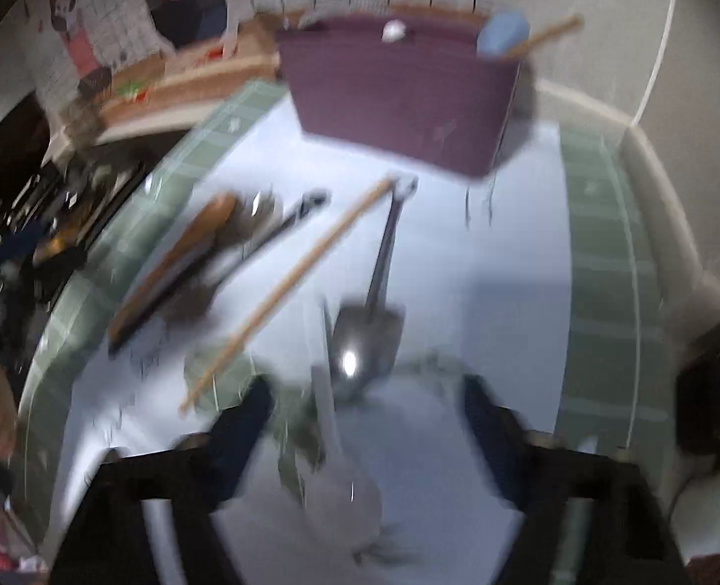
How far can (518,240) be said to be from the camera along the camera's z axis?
0.181 m

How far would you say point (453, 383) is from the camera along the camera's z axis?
0.145 meters

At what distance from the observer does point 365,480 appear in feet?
0.411

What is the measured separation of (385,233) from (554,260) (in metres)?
0.114

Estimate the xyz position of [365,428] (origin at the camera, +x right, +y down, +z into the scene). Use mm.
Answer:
(3, 66, 139)

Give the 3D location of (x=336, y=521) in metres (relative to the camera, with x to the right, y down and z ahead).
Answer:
(-0.012, 0.108, 0.115)

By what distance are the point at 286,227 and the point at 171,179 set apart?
0.151 m

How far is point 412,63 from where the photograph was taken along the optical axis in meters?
0.150

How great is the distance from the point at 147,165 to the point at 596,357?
1.514 feet

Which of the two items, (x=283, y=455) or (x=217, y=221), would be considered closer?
(x=283, y=455)

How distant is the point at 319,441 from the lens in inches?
5.38

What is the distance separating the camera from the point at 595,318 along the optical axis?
143 millimetres

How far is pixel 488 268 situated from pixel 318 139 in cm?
19.0

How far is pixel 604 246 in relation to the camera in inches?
6.30

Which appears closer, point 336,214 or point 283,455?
point 283,455

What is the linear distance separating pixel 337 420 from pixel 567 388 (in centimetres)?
12.4

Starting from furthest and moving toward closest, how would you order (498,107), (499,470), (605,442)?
(498,107), (605,442), (499,470)

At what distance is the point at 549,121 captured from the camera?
8.97 inches

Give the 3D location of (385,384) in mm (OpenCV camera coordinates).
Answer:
(12, 46, 148)

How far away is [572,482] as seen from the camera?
49 millimetres

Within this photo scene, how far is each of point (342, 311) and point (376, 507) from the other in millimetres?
105

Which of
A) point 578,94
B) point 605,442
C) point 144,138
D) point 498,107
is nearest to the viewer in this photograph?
point 605,442

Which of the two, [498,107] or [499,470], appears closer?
[499,470]
